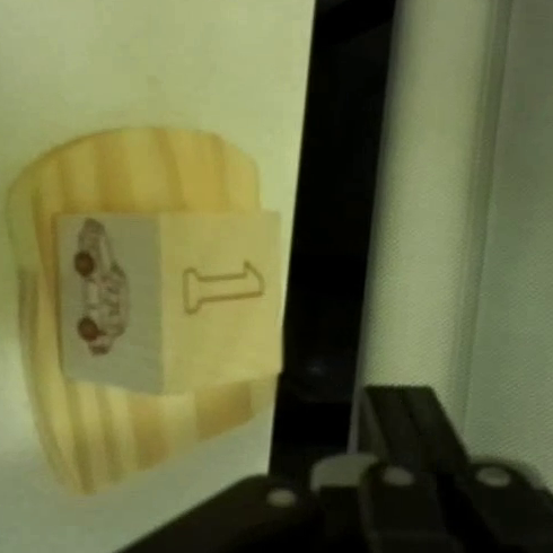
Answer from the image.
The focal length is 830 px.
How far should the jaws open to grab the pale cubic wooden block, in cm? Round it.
about 4 centimeters

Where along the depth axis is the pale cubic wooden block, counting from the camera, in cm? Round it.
about 14 centimeters

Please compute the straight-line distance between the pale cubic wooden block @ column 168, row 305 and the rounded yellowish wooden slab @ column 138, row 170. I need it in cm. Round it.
about 4 centimeters

